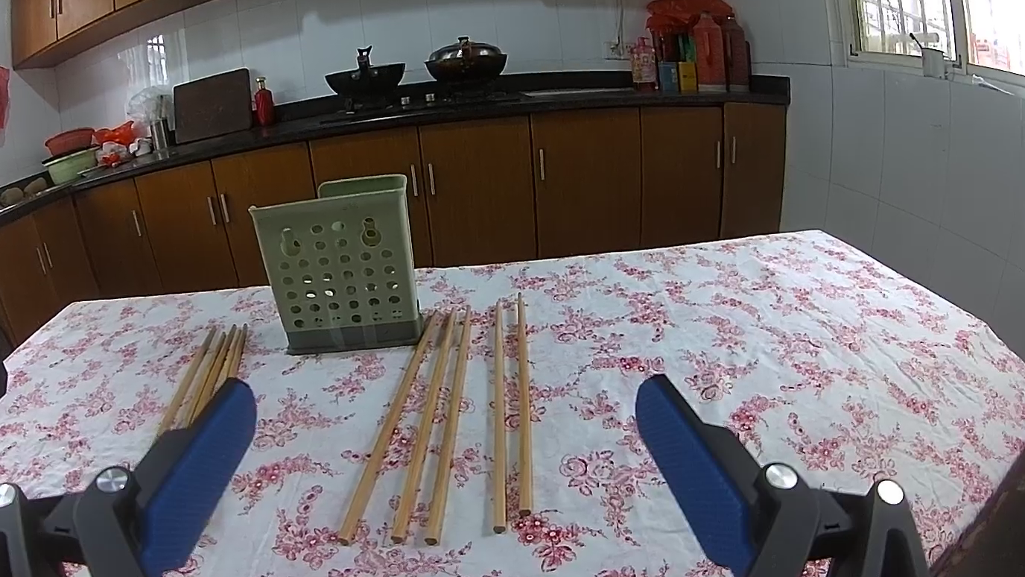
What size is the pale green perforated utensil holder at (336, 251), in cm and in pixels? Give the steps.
Real size ≈ 14.9 cm
Edges: (326, 182), (344, 350)
Size in the image = √((344 − 326)² + (350 − 182)²) = 169 px
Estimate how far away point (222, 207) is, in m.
1.474
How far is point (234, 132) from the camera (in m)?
1.835
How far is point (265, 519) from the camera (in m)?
0.217
